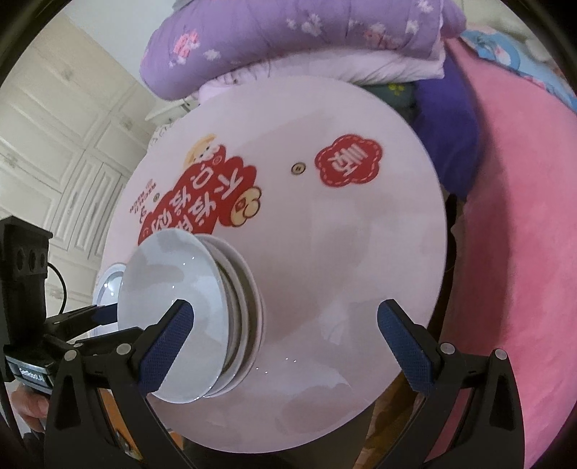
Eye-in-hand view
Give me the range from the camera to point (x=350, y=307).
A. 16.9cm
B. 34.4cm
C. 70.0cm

A

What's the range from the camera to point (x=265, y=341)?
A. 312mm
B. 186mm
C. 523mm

B

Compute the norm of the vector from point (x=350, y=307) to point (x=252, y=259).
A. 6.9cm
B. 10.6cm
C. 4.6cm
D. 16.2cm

B

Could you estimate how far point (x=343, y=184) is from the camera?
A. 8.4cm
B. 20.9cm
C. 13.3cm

B

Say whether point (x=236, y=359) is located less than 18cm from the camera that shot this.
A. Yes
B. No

A

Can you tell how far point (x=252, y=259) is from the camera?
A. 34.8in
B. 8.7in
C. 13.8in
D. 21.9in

B

